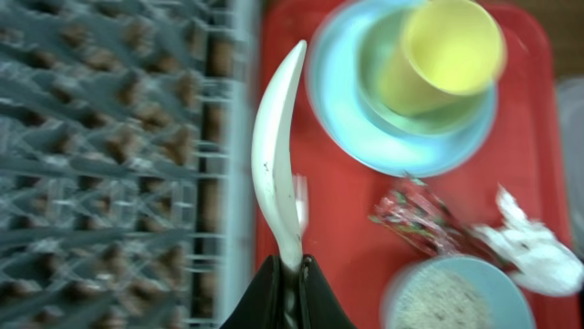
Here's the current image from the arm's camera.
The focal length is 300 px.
### Should a centred tool travel away from or towards the left side of the frame to grab the yellow cup?
away from

### Laying a cloth over one half of the frame, left or right, which half leaves the yellow cup uncovered?
left

